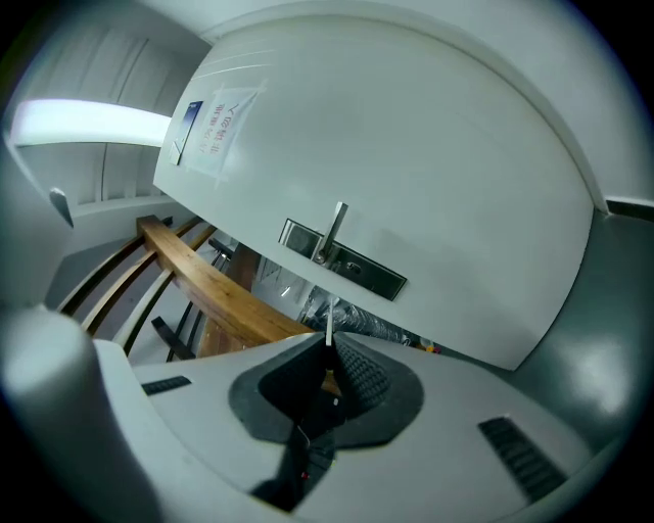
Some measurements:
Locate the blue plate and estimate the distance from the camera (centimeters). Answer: not in this picture
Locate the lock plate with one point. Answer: (348, 264)
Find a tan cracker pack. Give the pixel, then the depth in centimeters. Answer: not in this picture
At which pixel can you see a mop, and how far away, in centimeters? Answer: no mop in this image
